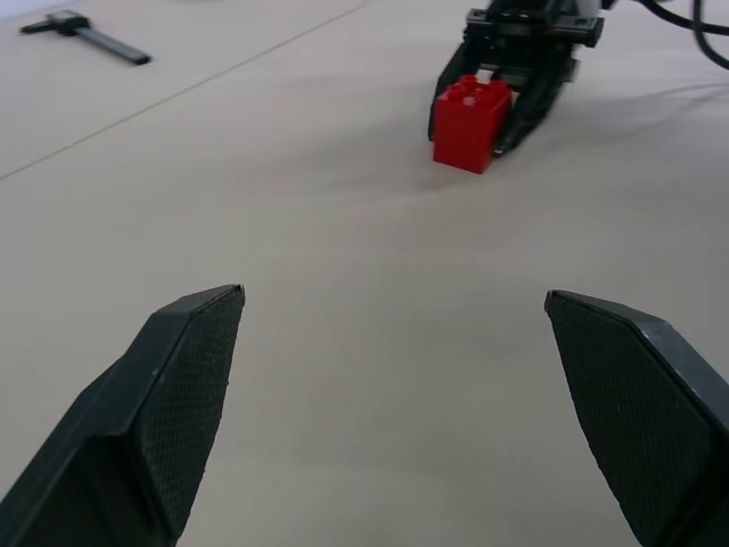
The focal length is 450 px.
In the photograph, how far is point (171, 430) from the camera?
0.213 feet

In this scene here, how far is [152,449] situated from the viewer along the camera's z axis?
60mm

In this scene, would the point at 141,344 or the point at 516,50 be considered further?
the point at 516,50

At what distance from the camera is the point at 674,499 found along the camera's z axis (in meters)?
0.062

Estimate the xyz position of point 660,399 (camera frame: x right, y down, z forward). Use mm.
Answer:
(44, 18, 66)

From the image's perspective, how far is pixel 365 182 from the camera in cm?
25.6

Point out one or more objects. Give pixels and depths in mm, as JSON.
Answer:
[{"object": "red cube", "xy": [471, 108], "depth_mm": 240}]

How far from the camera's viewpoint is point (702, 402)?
60mm

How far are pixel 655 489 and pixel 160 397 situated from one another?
7.3 cm

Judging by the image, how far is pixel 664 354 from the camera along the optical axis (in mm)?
68

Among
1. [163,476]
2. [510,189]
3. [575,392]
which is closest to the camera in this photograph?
[163,476]

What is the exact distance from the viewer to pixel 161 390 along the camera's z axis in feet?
0.204

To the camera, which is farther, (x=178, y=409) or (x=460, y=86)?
(x=460, y=86)

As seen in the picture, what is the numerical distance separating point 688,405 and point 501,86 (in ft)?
0.733

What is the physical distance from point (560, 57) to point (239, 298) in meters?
0.266

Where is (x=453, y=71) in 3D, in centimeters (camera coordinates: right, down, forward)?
(5.7, -13.0, 28.5)

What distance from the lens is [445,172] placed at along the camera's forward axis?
25.7 cm

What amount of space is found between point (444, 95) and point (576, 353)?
19.8cm
